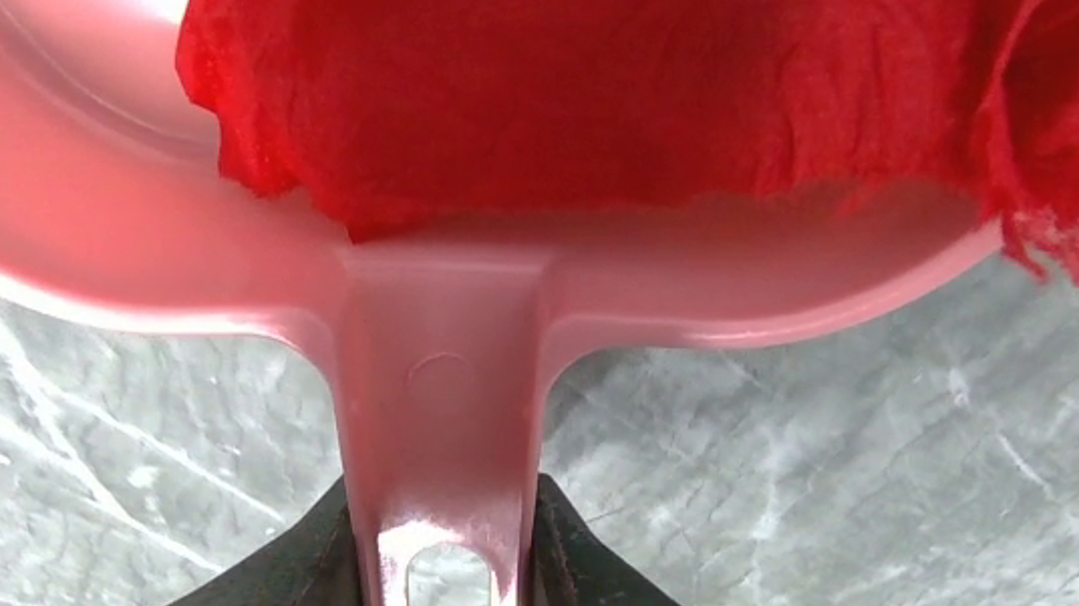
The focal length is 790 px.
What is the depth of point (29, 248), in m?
0.09
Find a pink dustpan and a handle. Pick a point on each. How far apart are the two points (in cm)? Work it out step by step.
Pink dustpan: pixel (33, 145), depth ≈ 9.8 cm
Handle: pixel (439, 387), depth ≈ 10.3 cm
Offset across the image ≈ 5.9 cm
Depth offset = 10.3 − 9.8 = 0.5 cm
Straight-line distance = √(offset across the image² + depth offset²) = √(5.9² + 0.5²) = 5.9 cm
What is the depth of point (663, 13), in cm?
9.1
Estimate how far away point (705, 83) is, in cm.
9.4
